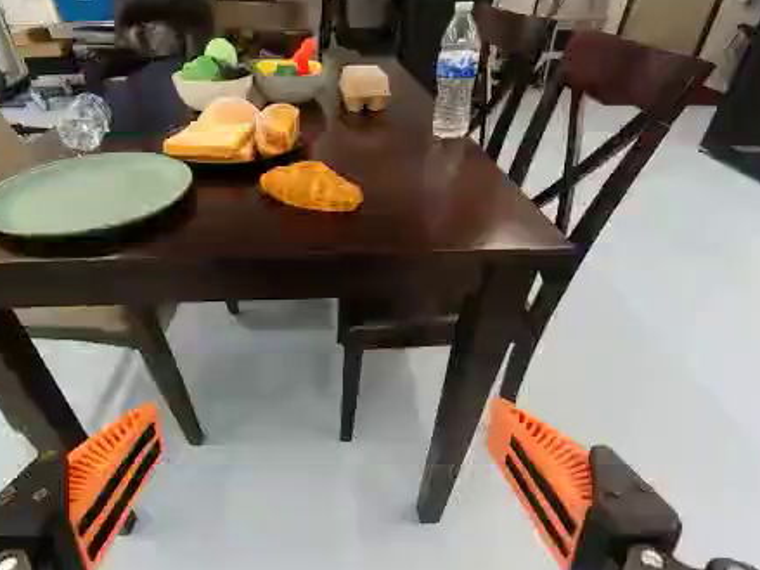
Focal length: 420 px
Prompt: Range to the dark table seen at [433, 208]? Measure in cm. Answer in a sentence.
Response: From the viewpoint of this photo, the dark table seen at [433, 208] is 52.3 centimetres away.

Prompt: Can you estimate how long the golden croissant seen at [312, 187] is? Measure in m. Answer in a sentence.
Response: The estimate for the length of the golden croissant seen at [312, 187] is 0.133 metres.

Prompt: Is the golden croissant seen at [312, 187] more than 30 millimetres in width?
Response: Yep.

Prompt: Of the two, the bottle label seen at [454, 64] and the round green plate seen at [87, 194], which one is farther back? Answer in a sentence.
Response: As for the bottle label seen at [454, 64] and the round green plate seen at [87, 194], the farther away is the bottle label.

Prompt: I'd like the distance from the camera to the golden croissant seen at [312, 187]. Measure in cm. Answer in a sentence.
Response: In camera coordinates, the golden croissant seen at [312, 187] has a depth of 50.3 centimetres.

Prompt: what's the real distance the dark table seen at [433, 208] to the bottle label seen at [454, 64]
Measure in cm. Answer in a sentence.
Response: The dark table seen at [433, 208] and the bottle label seen at [454, 64] are 30.6 centimetres apart.

